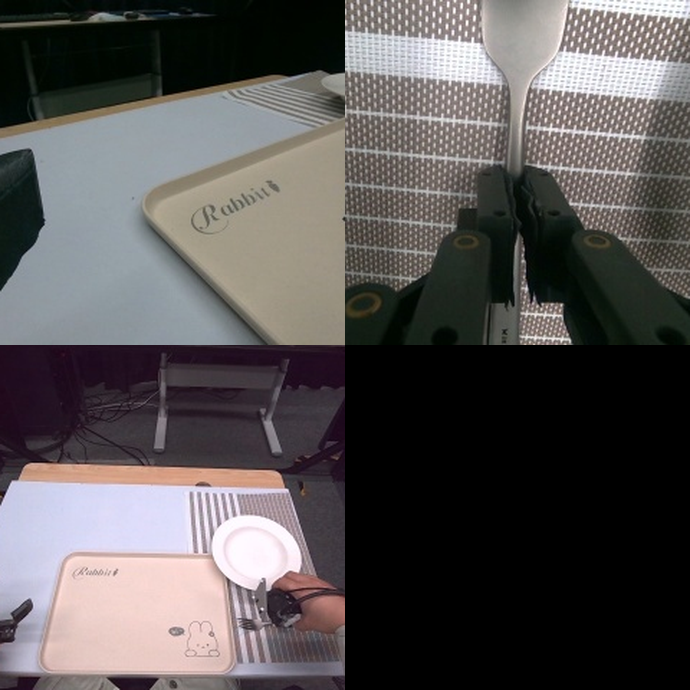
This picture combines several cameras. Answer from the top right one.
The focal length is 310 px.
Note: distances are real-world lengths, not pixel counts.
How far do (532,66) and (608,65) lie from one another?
0.02 metres

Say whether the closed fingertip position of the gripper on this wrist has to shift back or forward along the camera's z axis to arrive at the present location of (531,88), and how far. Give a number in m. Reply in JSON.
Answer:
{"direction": "back", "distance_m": 0.018}

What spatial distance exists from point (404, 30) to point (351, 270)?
3.60 inches

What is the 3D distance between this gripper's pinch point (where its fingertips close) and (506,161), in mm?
20

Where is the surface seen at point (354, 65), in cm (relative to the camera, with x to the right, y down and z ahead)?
(-4.8, -3.2, 8.7)

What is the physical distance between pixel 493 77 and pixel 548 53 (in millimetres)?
17

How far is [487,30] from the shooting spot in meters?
0.09

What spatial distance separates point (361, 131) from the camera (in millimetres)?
95

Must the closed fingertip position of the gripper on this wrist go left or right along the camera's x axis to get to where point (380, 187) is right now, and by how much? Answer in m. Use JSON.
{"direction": "left", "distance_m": 0.044}

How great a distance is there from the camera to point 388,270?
0.12 m

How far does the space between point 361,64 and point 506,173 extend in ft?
0.18

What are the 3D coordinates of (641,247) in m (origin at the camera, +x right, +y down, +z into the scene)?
(0.046, 0.028, 0.122)

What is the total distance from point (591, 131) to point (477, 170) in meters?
0.04

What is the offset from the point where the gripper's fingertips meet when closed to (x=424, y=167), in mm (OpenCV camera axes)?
(-28, -10, -10)

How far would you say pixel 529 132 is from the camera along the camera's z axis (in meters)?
0.10

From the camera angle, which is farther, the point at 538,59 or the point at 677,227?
the point at 677,227

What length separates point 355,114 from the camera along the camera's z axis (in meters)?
0.09

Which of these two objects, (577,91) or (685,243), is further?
(685,243)

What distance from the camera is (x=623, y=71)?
9.6 centimetres

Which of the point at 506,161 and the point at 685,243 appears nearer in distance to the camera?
the point at 506,161

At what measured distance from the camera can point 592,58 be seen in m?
0.09

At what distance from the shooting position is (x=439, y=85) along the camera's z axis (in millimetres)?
92

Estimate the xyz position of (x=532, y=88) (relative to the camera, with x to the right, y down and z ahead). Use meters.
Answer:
(0.004, -0.025, 0.095)

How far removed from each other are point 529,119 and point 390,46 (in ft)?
0.15

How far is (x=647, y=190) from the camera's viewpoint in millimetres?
113
